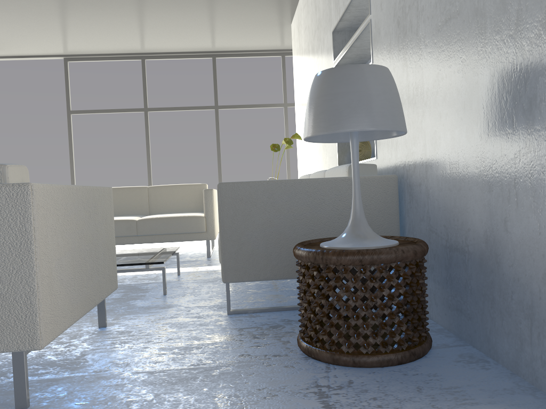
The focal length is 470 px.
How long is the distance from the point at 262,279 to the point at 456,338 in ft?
2.68

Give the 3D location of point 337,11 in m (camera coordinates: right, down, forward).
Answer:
(0.44, -1.31, 3.20)

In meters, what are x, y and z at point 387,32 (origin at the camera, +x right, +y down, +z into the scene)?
(0.54, -0.81, 2.22)

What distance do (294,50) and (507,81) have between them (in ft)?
14.5

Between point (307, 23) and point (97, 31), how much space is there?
8.55ft

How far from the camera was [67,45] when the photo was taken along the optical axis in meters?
5.92

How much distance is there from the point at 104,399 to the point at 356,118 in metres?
1.08

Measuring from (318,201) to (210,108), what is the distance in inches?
188

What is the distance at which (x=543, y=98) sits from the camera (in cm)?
114

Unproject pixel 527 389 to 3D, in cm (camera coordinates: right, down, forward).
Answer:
(65, 48, 122)

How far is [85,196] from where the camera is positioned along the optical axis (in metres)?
1.64

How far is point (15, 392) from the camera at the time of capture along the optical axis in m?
1.24

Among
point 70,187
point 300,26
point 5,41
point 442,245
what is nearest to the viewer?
point 70,187

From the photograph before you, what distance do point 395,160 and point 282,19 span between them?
3744 mm

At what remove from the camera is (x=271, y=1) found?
4.86m

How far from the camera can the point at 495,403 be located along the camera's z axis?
1.15 meters

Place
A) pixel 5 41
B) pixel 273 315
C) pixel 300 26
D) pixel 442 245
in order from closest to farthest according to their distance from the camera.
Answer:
pixel 442 245 < pixel 273 315 < pixel 300 26 < pixel 5 41

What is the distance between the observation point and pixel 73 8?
15.8 ft

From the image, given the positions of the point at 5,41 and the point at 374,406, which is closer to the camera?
the point at 374,406

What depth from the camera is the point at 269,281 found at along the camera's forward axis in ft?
9.31

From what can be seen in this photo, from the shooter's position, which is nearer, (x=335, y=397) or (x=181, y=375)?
(x=335, y=397)

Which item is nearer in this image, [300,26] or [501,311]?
[501,311]

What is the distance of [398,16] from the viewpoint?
2.08 m
